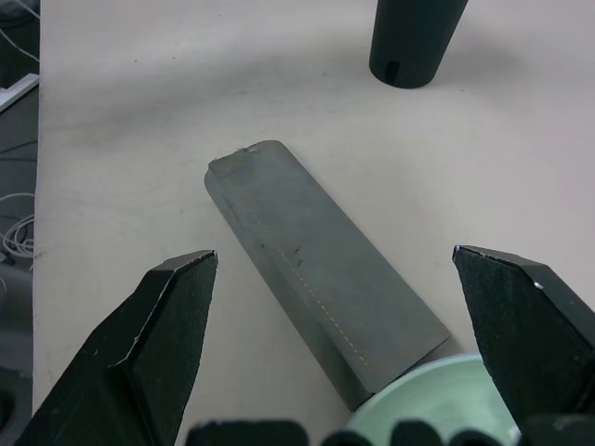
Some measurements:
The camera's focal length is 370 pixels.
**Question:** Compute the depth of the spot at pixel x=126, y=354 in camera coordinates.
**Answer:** 0.053 metres

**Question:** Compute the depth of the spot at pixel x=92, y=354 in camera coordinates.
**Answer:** 0.053 metres

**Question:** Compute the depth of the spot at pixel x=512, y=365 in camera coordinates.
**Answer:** 0.069 metres

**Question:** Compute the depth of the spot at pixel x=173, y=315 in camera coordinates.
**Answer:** 0.065 metres

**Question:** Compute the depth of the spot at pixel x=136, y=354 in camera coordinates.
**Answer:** 0.053 metres

